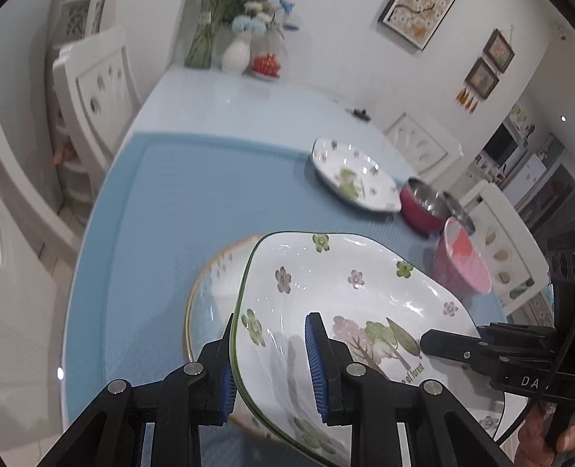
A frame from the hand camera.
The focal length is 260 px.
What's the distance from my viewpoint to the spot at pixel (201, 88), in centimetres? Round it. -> The depth is 55 centimetres.
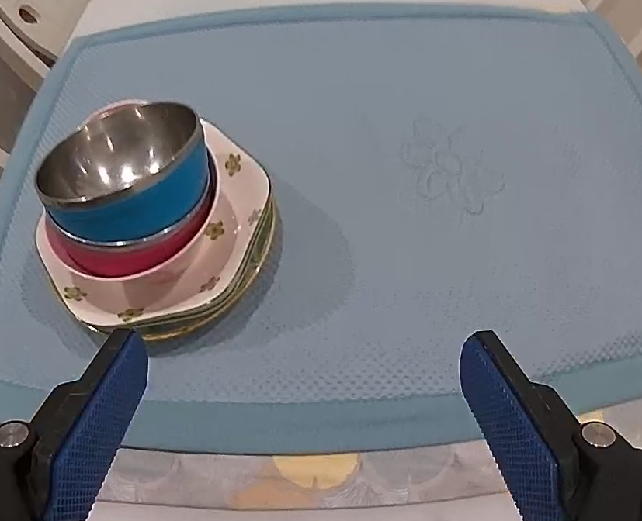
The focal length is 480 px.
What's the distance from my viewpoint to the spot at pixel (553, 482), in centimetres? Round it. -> The depth is 7 centimetres.
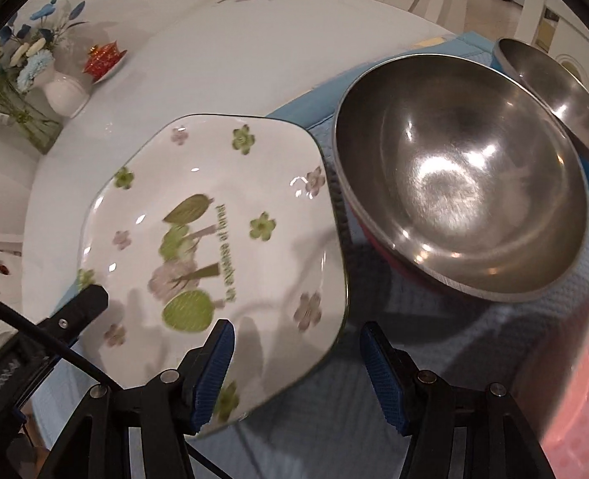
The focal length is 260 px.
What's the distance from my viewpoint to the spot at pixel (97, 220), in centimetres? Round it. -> The depth is 14 centimetres.
